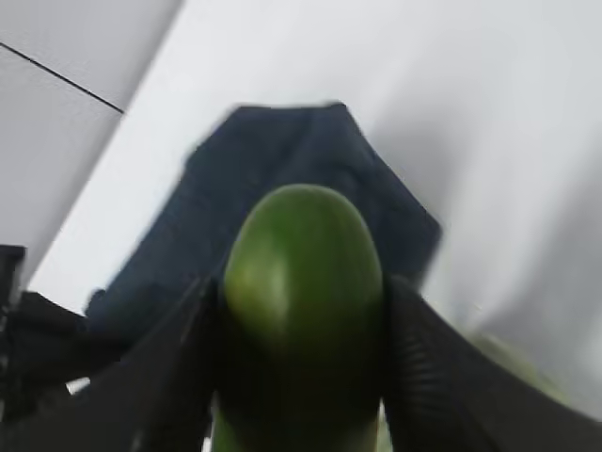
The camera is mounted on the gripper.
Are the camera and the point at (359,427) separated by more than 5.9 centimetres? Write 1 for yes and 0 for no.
1
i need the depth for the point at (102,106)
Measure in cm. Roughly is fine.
roughly 65 centimetres
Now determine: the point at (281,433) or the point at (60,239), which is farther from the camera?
the point at (60,239)
